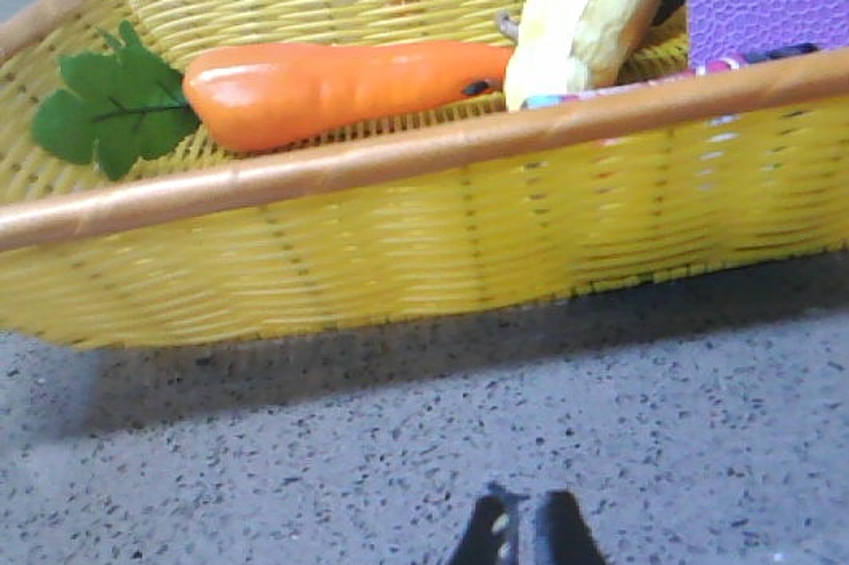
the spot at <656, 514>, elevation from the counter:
0 in
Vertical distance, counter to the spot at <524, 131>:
3 in
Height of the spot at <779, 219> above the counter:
1 in
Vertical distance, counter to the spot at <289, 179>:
3 in
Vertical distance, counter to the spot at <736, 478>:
0 in
